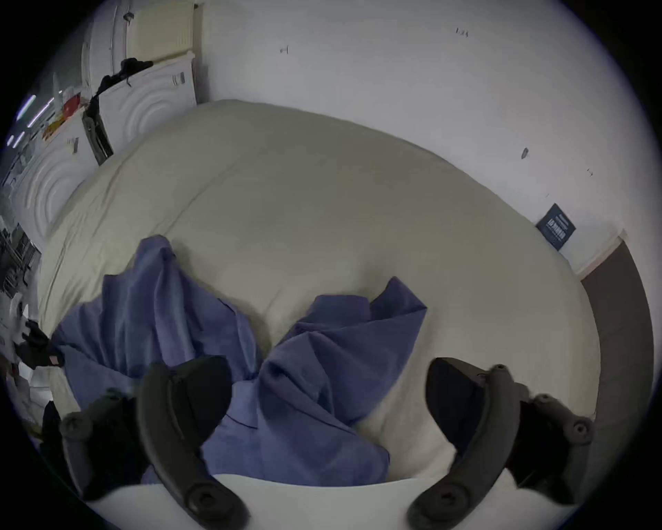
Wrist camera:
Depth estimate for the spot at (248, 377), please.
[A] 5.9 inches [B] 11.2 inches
A

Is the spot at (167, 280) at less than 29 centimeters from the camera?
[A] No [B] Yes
B

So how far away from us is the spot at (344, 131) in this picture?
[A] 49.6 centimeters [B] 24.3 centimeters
A

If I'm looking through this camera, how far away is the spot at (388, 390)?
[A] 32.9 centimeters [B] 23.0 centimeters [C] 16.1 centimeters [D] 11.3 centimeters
C

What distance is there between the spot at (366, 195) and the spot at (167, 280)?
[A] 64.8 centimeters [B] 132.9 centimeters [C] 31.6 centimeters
C

